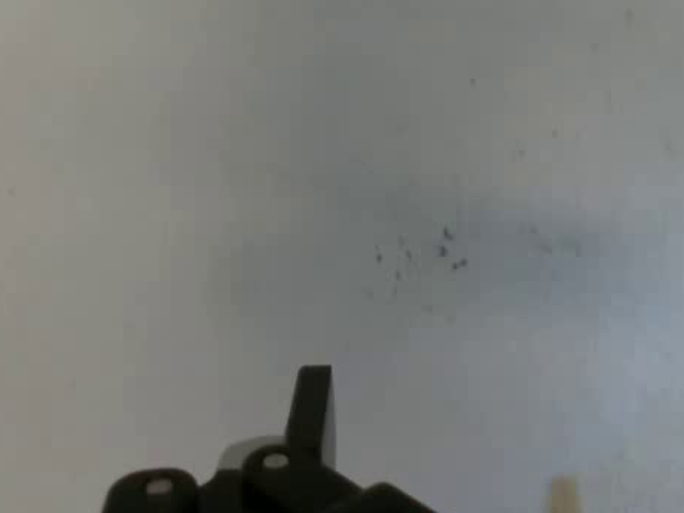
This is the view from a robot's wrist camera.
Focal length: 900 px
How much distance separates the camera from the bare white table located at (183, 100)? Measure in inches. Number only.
14.2

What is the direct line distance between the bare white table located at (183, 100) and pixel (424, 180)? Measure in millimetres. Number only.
103

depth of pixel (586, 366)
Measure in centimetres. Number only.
30.9

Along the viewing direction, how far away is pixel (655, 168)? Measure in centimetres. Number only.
32.0

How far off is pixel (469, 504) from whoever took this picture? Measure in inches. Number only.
12.1

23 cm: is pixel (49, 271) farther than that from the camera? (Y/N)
Y.

